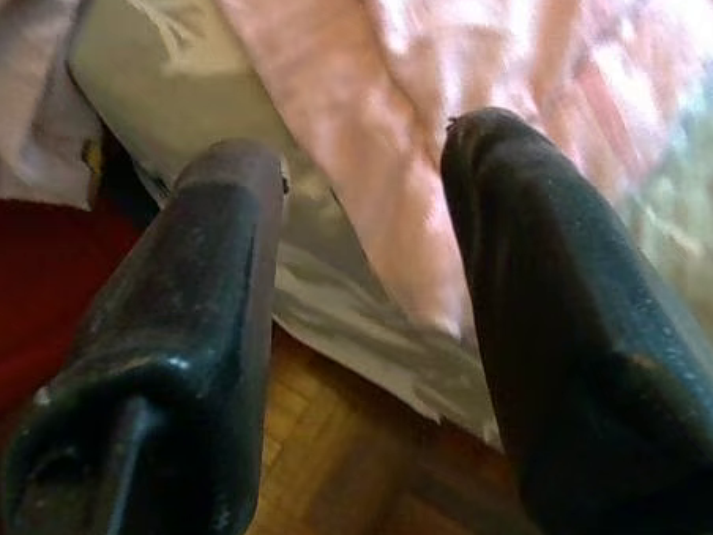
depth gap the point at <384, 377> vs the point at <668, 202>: 192 mm
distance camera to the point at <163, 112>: 304 mm
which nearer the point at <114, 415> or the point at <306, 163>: the point at <114, 415>
